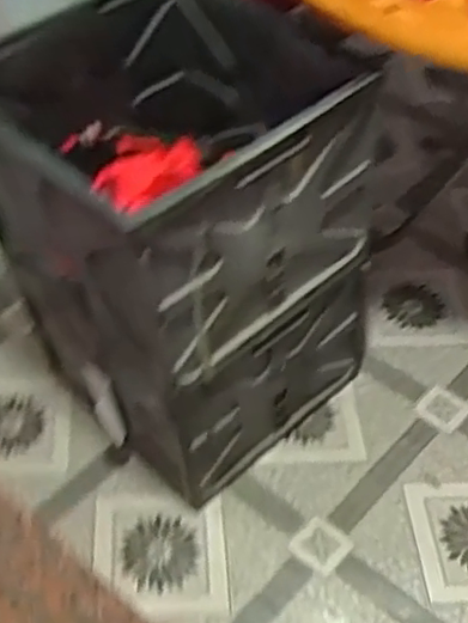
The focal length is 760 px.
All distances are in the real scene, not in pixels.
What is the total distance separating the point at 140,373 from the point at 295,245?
28.6 cm

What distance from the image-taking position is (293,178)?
39.54 inches

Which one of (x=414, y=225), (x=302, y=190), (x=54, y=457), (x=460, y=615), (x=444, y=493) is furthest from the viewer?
(x=414, y=225)

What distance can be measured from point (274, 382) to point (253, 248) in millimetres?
307

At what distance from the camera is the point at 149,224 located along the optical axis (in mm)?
853

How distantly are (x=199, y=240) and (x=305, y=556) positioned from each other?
59.8 cm

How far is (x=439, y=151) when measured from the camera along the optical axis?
182.7 centimetres

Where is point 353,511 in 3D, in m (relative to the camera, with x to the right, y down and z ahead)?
(0.206, 0.345, 1.281)

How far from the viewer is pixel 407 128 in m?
1.80

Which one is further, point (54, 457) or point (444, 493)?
point (54, 457)

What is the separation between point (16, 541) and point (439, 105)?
5.303 ft

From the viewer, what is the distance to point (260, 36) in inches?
46.38

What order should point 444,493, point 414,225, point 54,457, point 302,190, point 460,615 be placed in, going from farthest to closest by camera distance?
1. point 414,225
2. point 54,457
3. point 444,493
4. point 460,615
5. point 302,190

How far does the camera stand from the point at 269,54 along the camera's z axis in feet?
3.98

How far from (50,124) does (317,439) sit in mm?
692

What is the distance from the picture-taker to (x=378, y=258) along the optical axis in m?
1.57

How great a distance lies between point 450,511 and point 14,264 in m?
0.85

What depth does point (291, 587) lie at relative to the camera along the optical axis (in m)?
1.21

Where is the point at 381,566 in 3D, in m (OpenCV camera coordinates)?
(0.241, 0.419, 1.208)

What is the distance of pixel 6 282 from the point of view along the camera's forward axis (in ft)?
5.16

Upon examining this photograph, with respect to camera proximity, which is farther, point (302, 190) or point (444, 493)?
point (444, 493)

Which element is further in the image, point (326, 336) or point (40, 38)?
point (326, 336)

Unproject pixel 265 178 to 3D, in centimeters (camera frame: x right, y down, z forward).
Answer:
(4.0, -16.1, 95.4)
